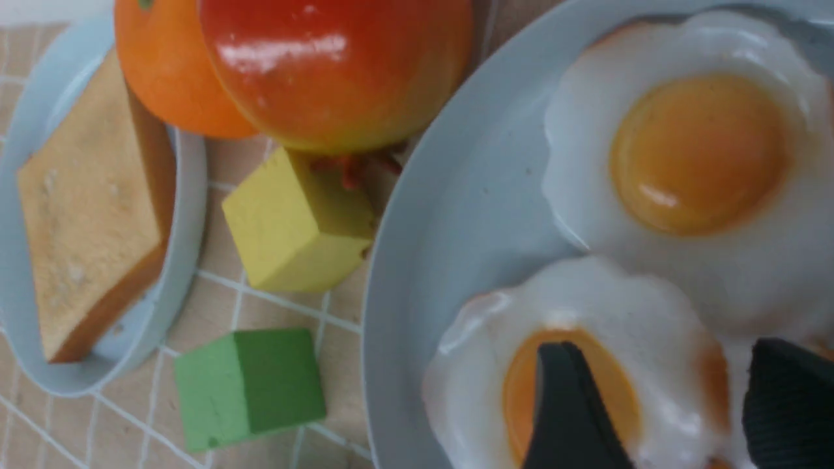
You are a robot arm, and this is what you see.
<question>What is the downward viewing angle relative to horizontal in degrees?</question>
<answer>Approx. 54 deg.</answer>
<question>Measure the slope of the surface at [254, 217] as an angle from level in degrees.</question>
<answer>Approx. 3 deg.</answer>
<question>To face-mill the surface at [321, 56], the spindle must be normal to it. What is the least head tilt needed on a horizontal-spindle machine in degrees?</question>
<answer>Approx. 38 deg.</answer>
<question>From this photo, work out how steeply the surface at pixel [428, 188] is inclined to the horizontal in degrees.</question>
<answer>Approx. 45 deg.</answer>
